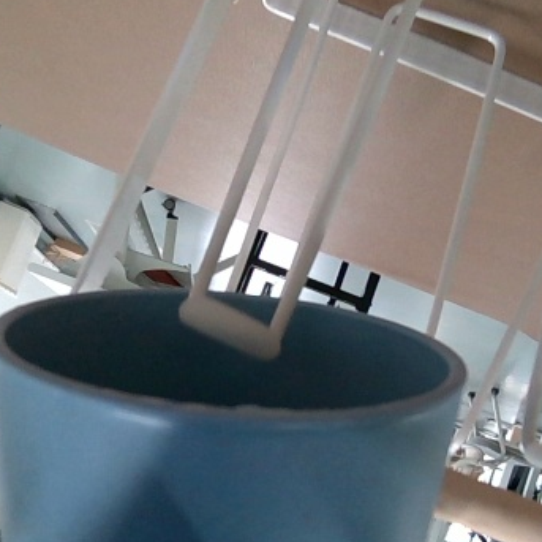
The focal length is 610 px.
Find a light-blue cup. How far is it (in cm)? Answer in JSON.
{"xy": [217, 511], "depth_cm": 7.4}
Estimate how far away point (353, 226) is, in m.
0.449
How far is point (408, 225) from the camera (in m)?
0.412
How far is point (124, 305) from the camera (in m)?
0.124
